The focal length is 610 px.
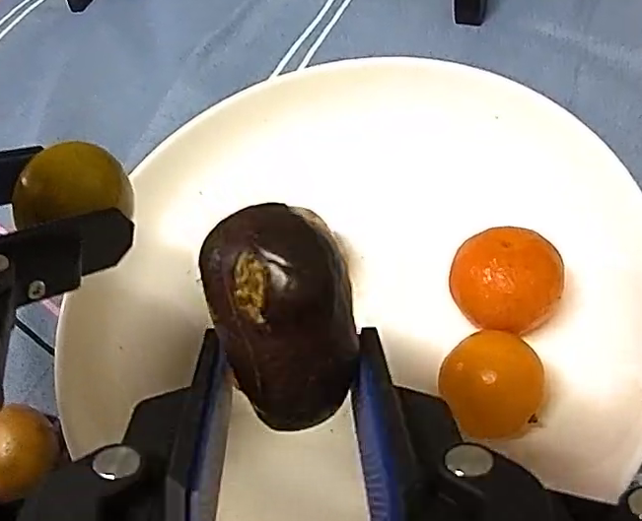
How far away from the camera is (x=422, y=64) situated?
28.1 centimetres

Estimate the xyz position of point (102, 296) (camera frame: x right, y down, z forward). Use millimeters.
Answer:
(-101, 18, 270)

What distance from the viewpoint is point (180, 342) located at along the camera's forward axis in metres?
0.267

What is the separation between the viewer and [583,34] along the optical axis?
308 millimetres

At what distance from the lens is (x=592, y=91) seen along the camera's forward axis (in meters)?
0.288

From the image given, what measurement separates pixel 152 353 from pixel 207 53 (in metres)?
0.205

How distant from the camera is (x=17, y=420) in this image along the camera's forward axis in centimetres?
24.5

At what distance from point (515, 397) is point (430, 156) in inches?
5.15

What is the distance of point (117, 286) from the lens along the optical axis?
0.906 feet

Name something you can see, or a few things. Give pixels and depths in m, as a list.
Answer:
- dark brown passion fruit (279,315): 0.097 m
- plate (399,141): 0.289 m

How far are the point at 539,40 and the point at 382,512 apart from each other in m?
0.309

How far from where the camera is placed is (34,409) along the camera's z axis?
0.259 meters

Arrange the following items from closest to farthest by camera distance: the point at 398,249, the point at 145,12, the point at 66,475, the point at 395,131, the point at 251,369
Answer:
the point at 66,475 < the point at 251,369 < the point at 398,249 < the point at 395,131 < the point at 145,12

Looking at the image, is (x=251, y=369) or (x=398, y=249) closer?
(x=251, y=369)

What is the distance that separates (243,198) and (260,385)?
203mm

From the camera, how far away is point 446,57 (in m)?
0.336

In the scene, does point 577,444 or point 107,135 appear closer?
point 577,444

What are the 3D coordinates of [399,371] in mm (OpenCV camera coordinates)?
(32, 45, 241)
